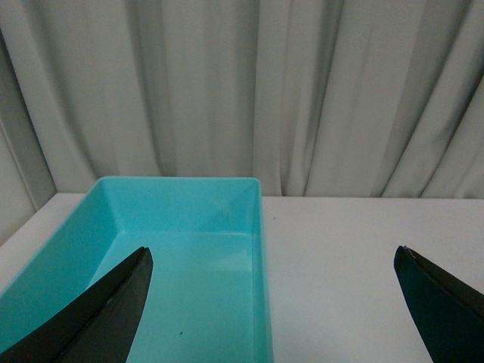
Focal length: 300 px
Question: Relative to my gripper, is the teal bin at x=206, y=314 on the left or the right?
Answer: Left, I think.

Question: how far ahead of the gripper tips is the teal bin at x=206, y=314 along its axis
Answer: 6.3 inches along the approach axis.

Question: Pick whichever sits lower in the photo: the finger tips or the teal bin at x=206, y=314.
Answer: In the photo, the teal bin at x=206, y=314 appears lower than the finger tips.

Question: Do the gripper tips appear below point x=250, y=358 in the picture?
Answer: No.

